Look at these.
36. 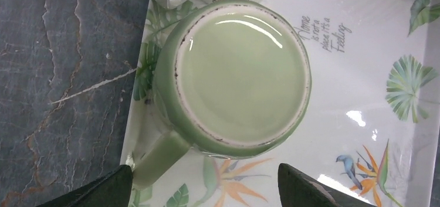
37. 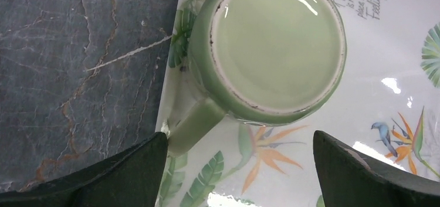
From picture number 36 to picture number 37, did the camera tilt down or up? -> down
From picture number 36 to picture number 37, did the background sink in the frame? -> no
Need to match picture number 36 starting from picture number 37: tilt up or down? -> up
